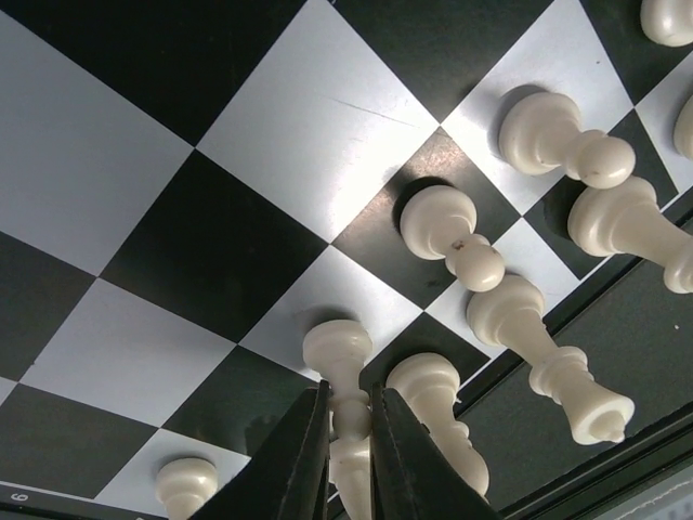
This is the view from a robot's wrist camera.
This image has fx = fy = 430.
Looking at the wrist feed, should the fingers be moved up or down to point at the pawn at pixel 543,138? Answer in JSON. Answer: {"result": "up"}
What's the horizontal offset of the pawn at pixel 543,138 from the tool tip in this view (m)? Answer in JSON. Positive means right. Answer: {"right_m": 0.035}
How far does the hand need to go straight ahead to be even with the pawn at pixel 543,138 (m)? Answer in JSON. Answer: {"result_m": 0.007}
